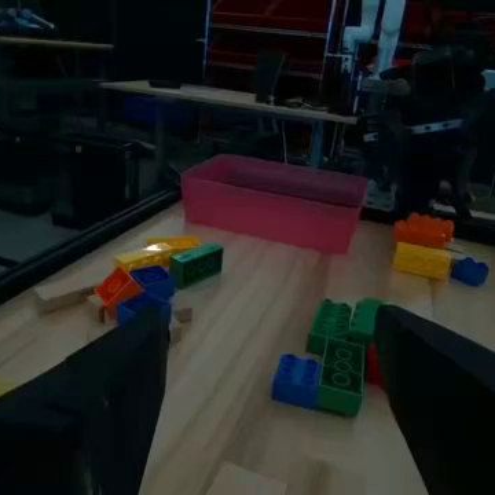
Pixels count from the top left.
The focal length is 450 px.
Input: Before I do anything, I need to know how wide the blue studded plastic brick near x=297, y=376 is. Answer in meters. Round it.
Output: 0.03 m
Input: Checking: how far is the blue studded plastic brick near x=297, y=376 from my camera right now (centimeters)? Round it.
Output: 33 cm
